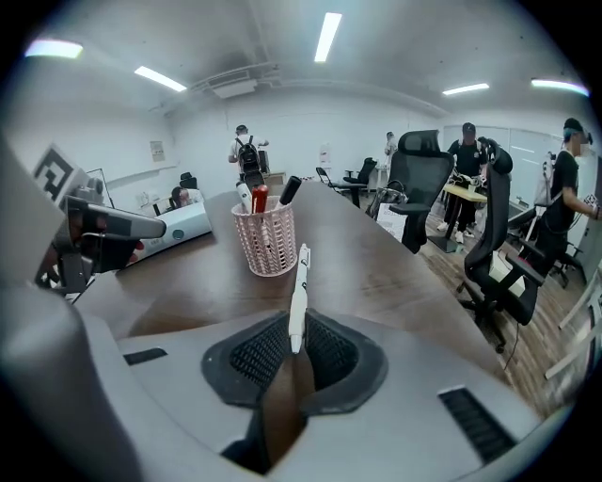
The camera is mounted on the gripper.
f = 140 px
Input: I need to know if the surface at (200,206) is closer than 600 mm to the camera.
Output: yes
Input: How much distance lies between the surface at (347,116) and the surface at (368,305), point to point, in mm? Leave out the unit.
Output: 4336
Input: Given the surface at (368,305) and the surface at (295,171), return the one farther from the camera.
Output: surface at (295,171)
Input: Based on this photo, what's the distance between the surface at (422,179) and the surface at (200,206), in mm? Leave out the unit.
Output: 1155
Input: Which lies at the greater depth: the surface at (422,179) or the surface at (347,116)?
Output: surface at (347,116)
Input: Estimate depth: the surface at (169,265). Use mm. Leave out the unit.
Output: 239
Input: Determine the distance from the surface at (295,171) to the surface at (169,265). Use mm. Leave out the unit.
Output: 3700
